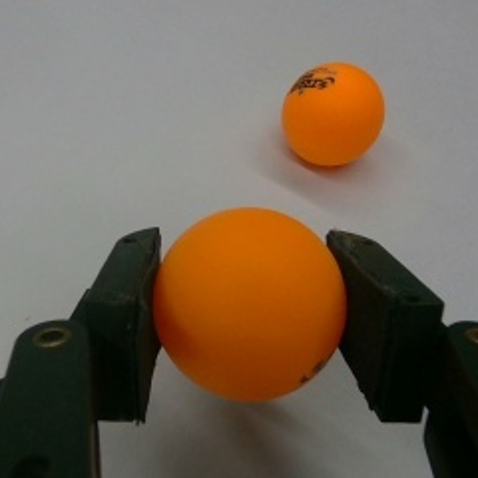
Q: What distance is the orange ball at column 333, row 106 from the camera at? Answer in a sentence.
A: The estimated depth of the orange ball at column 333, row 106 from the camera is 156 millimeters.
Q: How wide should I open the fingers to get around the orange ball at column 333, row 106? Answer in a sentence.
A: To grasp the orange ball at column 333, row 106, the gripper must open about 37 millimeters.
